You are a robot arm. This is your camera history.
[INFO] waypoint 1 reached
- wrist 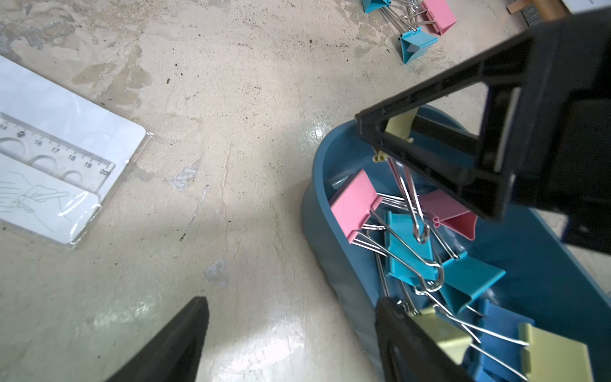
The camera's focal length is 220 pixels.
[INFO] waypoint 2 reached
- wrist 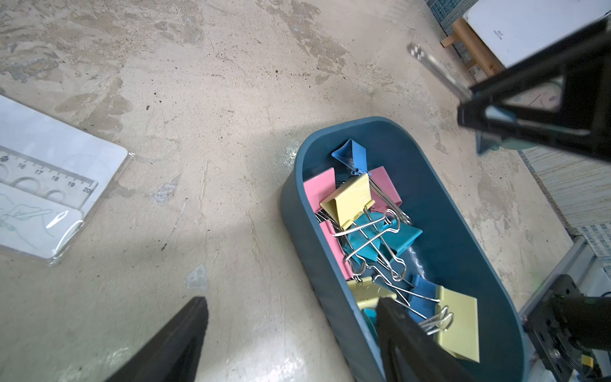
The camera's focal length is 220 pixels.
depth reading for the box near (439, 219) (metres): 0.227
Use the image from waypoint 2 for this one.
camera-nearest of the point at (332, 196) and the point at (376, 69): point at (332, 196)
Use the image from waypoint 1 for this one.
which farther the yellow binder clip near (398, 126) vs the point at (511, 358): point at (511, 358)
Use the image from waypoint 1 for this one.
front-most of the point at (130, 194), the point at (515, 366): point at (130, 194)
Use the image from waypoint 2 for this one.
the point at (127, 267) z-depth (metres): 0.143
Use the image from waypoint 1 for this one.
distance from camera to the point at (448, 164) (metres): 0.107
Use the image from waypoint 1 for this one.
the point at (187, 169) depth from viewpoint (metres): 0.157
